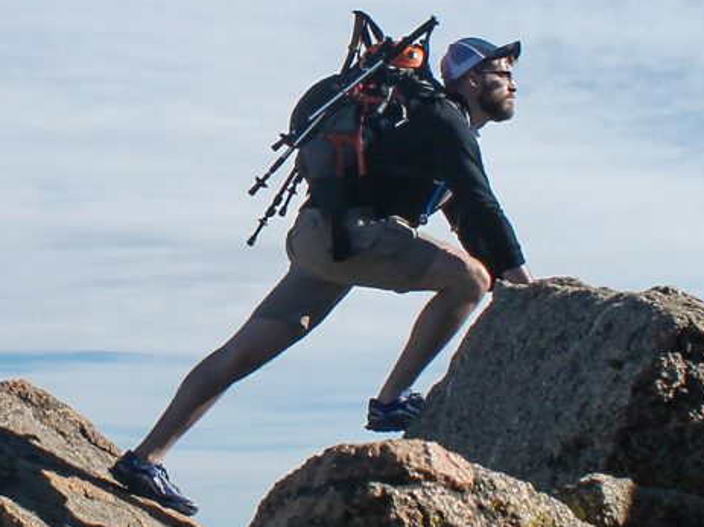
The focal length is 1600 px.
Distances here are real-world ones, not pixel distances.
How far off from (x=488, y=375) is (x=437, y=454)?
15.6 feet

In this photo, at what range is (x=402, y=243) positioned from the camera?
14.4m

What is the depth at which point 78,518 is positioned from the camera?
1325cm

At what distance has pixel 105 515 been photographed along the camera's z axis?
1360 cm

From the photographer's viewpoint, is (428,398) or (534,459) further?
(428,398)

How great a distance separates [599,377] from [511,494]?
306 centimetres

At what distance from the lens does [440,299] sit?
14.8 meters

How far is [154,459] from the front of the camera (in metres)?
14.3

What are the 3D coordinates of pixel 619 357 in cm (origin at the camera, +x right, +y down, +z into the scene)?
(201, 71, 1202)

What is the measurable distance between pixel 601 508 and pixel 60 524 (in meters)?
5.00

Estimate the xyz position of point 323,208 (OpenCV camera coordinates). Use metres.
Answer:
(-0.26, -0.49, 14.23)

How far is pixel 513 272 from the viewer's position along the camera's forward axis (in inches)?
595

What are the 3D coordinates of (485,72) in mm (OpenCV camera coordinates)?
(1310, -1876, 15590)

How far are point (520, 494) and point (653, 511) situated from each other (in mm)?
1217

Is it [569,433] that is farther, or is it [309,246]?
[309,246]

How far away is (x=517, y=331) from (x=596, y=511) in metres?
3.85

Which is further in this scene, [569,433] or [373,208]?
[373,208]

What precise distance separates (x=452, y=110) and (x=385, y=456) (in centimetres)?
619

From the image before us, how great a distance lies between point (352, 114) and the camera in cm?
1445

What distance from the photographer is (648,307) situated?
39.9 feet

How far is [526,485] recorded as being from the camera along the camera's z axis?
9.42 meters
